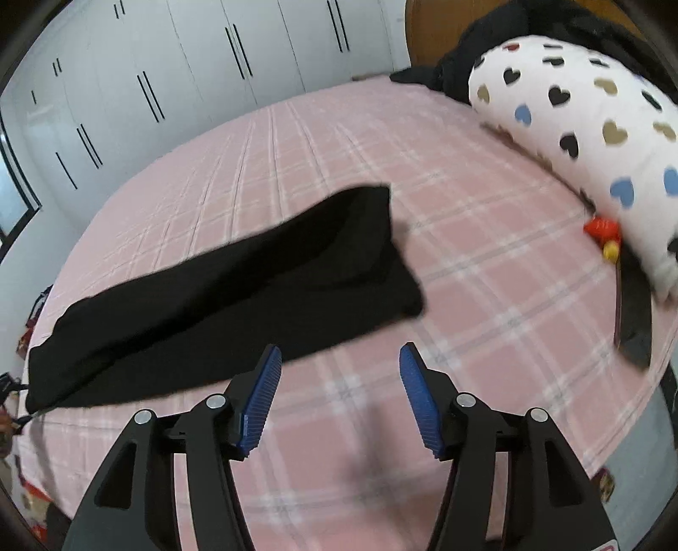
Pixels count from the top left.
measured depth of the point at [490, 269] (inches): 9.9
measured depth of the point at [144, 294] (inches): 12.6
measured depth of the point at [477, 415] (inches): 2.6
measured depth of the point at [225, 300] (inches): 10.9
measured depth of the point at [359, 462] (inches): 6.5
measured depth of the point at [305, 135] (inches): 23.3
